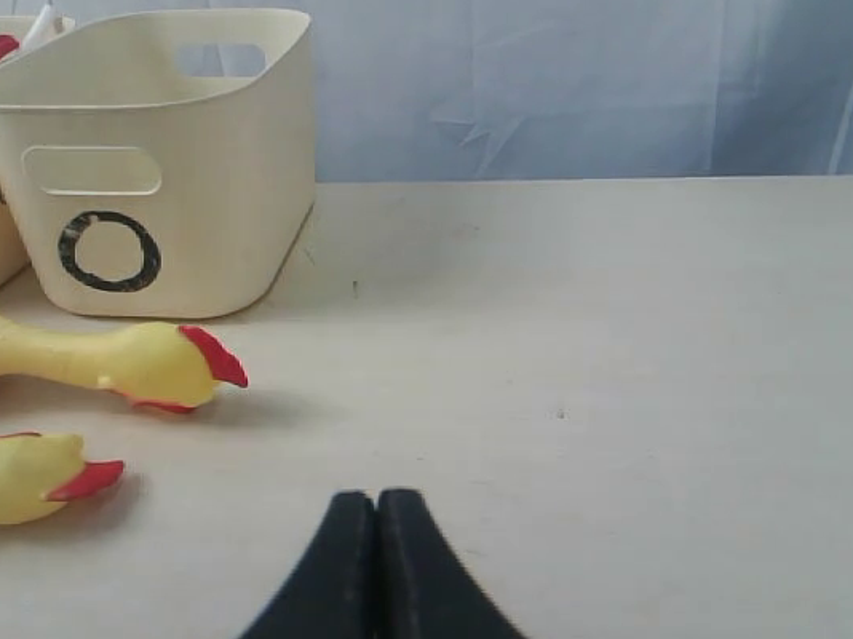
With 9 centimetres more along my pointing direction, would I still be short of the rubber chicken @ <11, 478>? Reply YES or NO. Answer: YES
Compared with the jaws, is the rubber chicken @ <11, 478> on the left or the right? Answer: left
